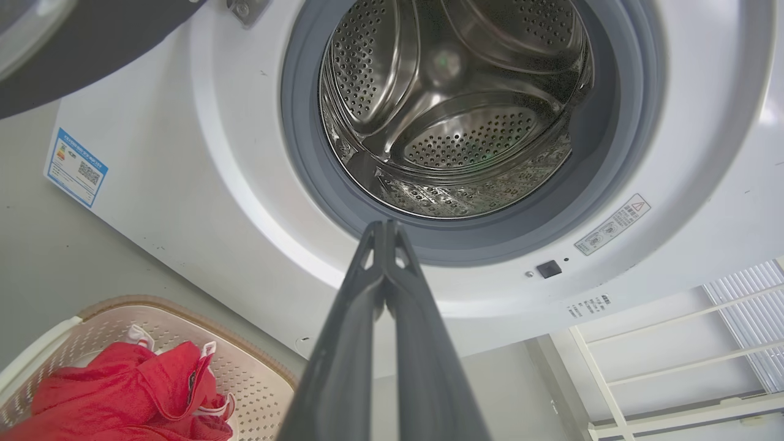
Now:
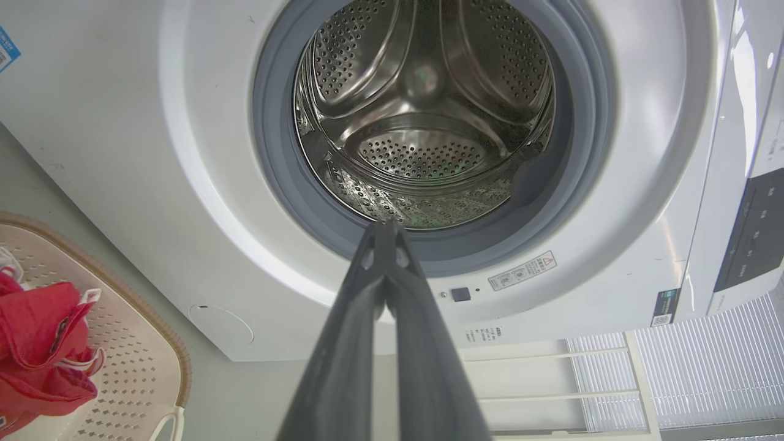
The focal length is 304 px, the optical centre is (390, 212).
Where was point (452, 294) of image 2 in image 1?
[540, 271]
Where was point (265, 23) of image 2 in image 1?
[274, 71]
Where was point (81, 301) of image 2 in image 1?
[202, 355]
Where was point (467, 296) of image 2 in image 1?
[556, 269]
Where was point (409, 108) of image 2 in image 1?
[440, 98]
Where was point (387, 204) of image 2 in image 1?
[448, 199]
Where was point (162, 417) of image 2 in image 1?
out of view
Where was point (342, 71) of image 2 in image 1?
[366, 88]
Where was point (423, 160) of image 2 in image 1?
[472, 144]
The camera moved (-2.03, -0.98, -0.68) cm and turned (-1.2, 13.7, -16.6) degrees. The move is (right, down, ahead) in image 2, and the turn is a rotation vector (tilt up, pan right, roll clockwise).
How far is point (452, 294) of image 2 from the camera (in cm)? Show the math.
In image 1: (540, 271)
Lens distortion: small
With the camera's turn undone = (540, 271) rotated by (1.2, -13.7, 16.6) degrees = (438, 288)
Disparity in x = 438 - 452 = -14 px
Pixels from centre = 438 - 390 = 48 px
Depth = (focal length * move right - pixels from centre * move ahead) / disparity = (304 * (-2.03) - 48 * (-0.68)) / (-14) = (-617.12 - (-32.64)) / (-14) = -584.48 / (-14) = 41.7 cm
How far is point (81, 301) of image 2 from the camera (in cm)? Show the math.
In image 1: (202, 355)
Lens distortion: too large to triangulate
Depth ≈ 29.6 cm
